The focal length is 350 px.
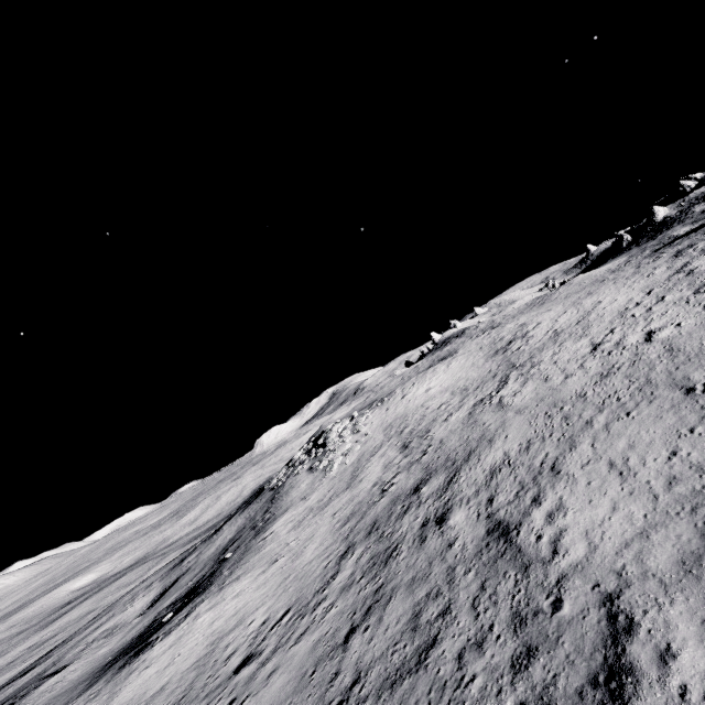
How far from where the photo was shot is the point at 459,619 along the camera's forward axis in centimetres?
1077

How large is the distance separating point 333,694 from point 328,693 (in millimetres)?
209

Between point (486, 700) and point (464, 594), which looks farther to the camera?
point (464, 594)

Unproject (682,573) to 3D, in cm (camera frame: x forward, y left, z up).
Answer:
(837, -783, -524)

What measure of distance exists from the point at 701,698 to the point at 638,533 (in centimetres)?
438

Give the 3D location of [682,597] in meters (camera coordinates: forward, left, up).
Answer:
(7.90, -7.40, -5.49)

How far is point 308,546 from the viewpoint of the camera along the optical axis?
2142 cm

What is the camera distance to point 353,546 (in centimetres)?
1838

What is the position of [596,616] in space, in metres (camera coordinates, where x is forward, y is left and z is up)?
(8.56, -5.93, -6.41)

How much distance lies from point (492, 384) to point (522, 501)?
1471 cm

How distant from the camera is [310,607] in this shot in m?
15.8

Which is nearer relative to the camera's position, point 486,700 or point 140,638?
point 486,700

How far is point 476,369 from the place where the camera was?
110 ft

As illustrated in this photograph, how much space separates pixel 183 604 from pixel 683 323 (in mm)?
36765

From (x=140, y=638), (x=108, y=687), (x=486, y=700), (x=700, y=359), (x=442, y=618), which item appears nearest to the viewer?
(x=486, y=700)

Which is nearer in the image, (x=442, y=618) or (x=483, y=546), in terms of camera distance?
(x=442, y=618)

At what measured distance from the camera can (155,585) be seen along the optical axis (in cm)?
3703

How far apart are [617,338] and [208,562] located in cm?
3709

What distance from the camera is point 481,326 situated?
61.2 metres

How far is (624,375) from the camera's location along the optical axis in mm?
18062

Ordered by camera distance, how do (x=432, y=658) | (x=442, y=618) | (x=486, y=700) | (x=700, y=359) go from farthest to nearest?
(x=700, y=359), (x=442, y=618), (x=432, y=658), (x=486, y=700)

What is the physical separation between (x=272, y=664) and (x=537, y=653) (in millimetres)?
10317

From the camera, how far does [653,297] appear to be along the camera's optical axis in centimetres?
2469
